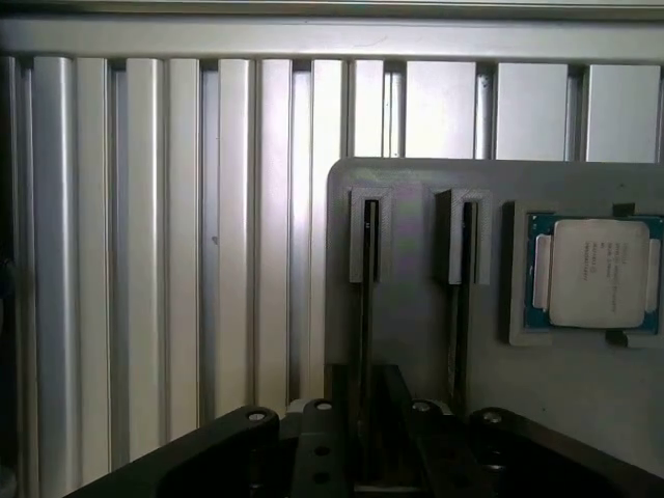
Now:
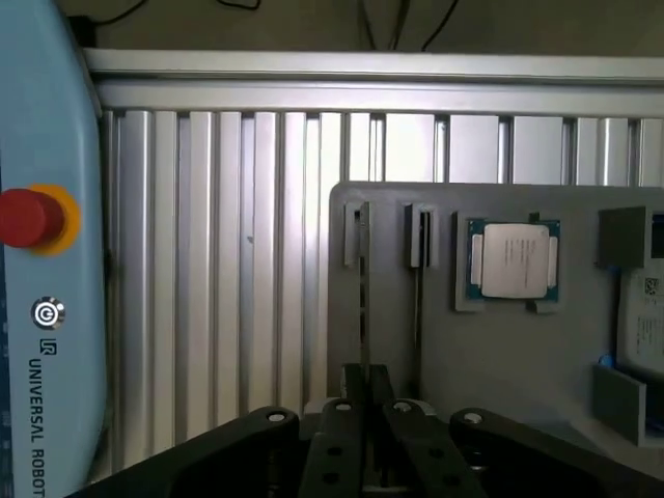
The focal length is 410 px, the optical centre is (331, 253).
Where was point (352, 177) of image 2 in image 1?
[358, 152]
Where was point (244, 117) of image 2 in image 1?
[204, 67]
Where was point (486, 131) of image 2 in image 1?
[548, 86]
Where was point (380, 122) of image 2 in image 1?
[397, 74]
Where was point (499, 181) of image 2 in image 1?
[566, 157]
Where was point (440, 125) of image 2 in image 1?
[481, 78]
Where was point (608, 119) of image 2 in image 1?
out of view
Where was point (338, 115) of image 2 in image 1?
[338, 64]
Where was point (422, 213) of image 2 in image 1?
[467, 203]
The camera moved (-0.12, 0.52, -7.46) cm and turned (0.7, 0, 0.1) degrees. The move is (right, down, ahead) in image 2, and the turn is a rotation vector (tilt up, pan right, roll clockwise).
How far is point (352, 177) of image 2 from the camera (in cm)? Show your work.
Same point in image 1: (358, 152)
Lens distortion: small
With the camera's turn undone = (358, 152) rotated by (-0.7, 0, -0.1) degrees = (358, 157)
Parallax in y = 157 − 177 = -20 px
Pixels from centre = 157 − 253 = -96 px
Depth = (focal length × move down − pixels from centre × move ahead) ÷ parallax = (410 × 0.52 − (-96) × (-7.46)) ÷ (-20) = (213.2 − 716.16) ÷ (-20) = -502.96 ÷ (-20) = 25.1 cm
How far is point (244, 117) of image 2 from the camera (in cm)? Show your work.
Same point in image 1: (204, 67)
Lens distortion: small
With the camera's turn undone = (204, 67) rotated by (-0.7, 0, -0.1) degrees = (204, 73)
Parallax in y = 73 − 117 = -44 px
Pixels from centre = 73 − 253 = -180 px
Depth = (focal length × move down − pixels from centre × move ahead) ÷ parallax = (410 × 0.52 − (-180) × (-7.46)) ÷ (-44) = (213.2 − 1342.8) ÷ (-44) = -1129.6 ÷ (-44) = 25.7 cm
